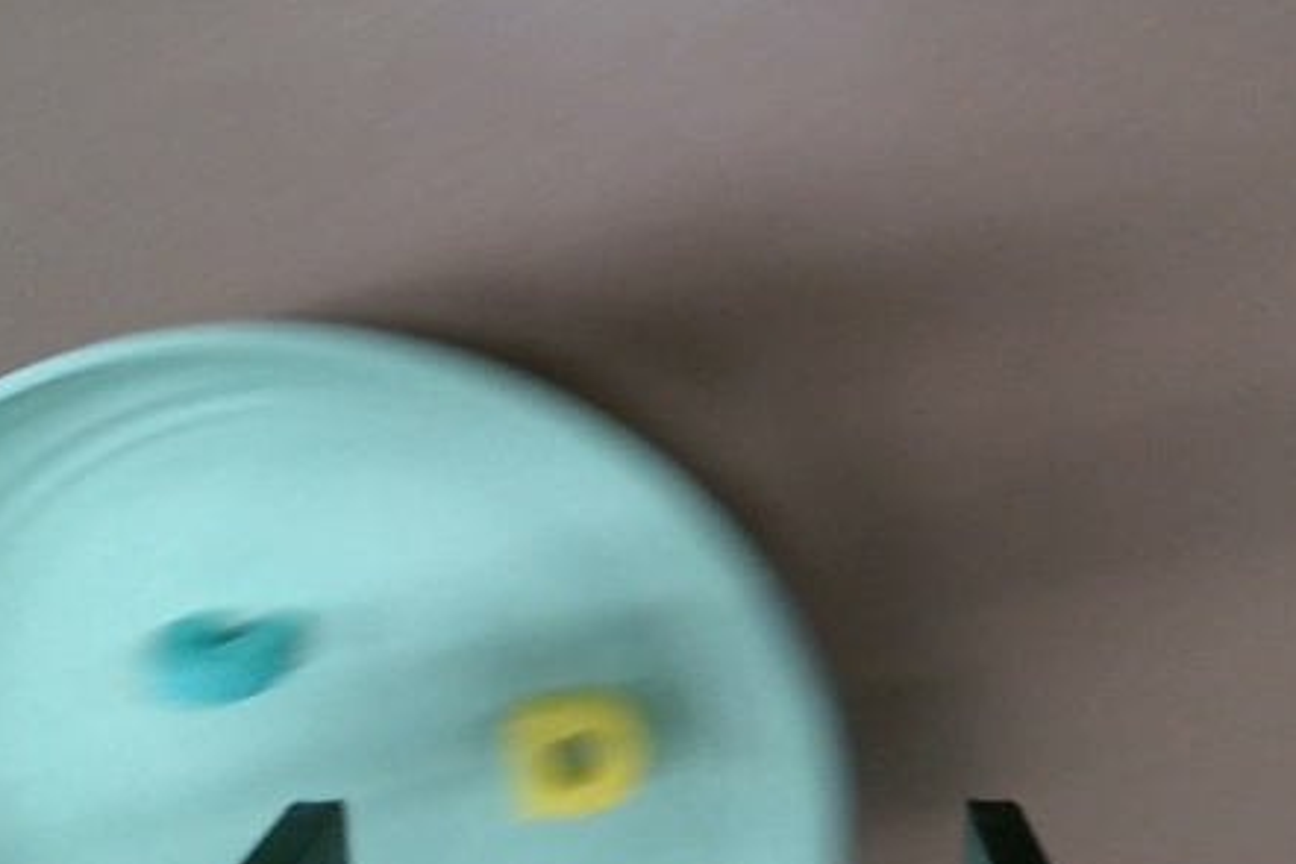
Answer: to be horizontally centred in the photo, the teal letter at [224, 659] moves right.
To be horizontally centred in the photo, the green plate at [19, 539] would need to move right.
